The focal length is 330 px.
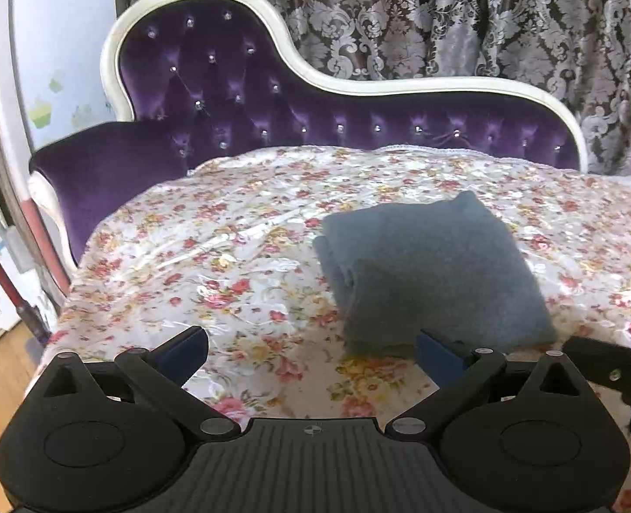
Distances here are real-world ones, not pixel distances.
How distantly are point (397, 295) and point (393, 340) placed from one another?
34 mm

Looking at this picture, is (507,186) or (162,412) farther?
(507,186)

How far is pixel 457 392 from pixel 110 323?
314 millimetres

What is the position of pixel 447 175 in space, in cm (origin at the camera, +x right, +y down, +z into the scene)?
(24.3, -14.9, 55.3)

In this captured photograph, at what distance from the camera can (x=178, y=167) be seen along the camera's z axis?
70.5cm

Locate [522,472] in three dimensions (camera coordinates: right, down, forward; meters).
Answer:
(0.038, 0.039, 0.040)

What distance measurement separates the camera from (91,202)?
0.498 meters

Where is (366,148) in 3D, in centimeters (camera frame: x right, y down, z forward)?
(12.3, -25.8, 74.1)

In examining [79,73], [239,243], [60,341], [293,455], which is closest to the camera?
[293,455]

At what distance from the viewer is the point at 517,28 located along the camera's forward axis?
20.38 inches

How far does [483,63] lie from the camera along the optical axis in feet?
1.914

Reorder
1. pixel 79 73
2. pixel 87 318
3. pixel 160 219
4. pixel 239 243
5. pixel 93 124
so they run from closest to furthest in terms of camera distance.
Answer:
pixel 87 318
pixel 239 243
pixel 160 219
pixel 79 73
pixel 93 124

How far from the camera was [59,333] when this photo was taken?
0.693 feet

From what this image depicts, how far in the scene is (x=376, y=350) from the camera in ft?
0.801

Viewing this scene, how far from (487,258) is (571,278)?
0.122 metres

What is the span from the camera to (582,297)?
25.0cm

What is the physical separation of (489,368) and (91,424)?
0.103 m

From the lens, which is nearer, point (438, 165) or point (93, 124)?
point (438, 165)

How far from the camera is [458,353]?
10.1 centimetres

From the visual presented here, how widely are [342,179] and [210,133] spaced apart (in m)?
0.385

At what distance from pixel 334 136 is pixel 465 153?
31.2 cm

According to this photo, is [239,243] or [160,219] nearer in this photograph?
[239,243]

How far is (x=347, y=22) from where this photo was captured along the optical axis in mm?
623
